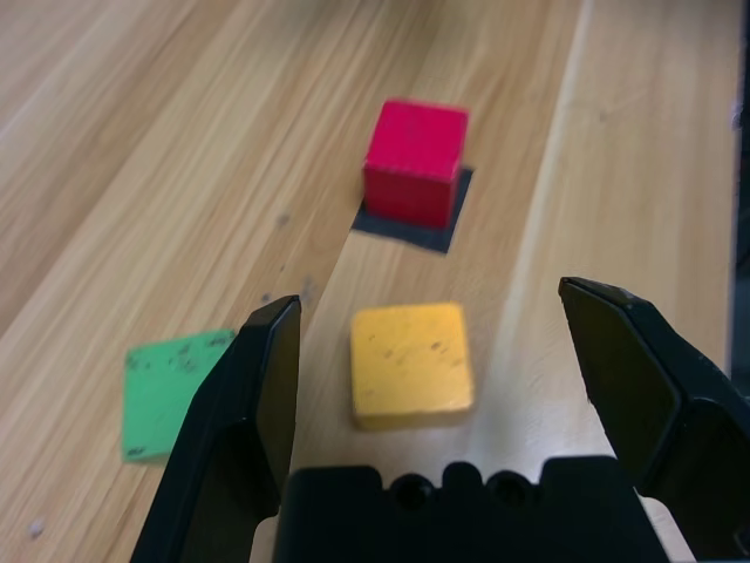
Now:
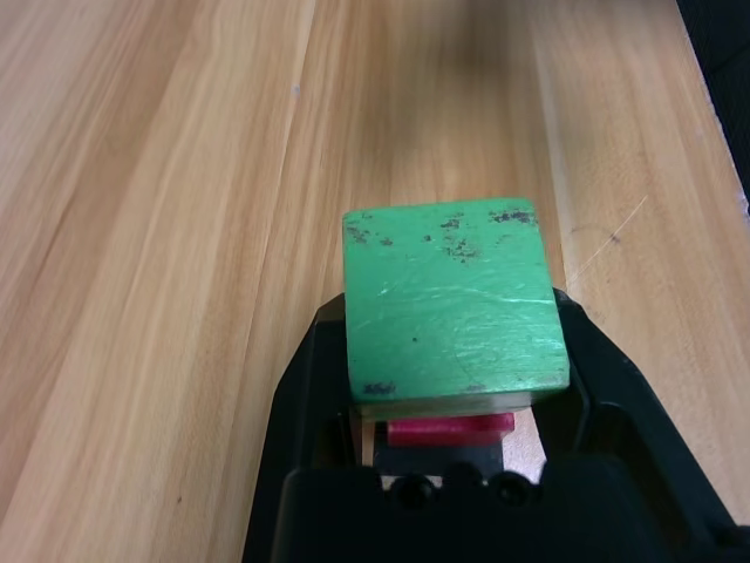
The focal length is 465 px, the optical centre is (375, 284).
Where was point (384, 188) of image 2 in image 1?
[424, 49]
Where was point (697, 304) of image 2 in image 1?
[656, 176]
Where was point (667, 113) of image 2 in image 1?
[695, 28]
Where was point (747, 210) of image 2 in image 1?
[734, 117]
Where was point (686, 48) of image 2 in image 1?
out of view
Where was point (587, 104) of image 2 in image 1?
[622, 12]
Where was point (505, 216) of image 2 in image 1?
moved
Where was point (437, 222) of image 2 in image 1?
moved
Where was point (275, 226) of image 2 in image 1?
[331, 60]
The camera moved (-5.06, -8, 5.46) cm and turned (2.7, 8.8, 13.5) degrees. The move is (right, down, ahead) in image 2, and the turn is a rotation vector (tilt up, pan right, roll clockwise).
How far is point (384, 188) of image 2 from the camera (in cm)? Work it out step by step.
Same point in image 1: (424, 49)
Lens distortion: small
With the camera's turn undone = (424, 49) rotated by (-2.7, -8.8, -13.5) degrees = (300, 78)
Parallax in y = 78 - 188 = -110 px
Pixels from centre = 78 - 284 = -206 px
Depth = (focal length * move down - pixels from centre * move ahead) / parallax = (465 * (-8) - (-206) * 5.46) / (-110) = (-3720 - (-1124.76)) / (-110) = -2595.24 / (-110) = 23.6 cm
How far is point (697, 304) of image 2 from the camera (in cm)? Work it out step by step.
Same point in image 1: (656, 176)
Lens distortion: small
With the camera's turn undone = (656, 176) rotated by (-2.7, -8.8, -13.5) degrees = (537, 156)
Parallax in x = 537 - 697 = -160 px
Pixels from centre = 537 - 375 = 162 px
Depth = (focal length * move right - pixels from centre * move ahead) / parallax = (465 * (-5.06) - 162 * 5.46) / (-160) = (-2352.9 - 884.52) / (-160) = -3237.42 / (-160) = 20.2 cm
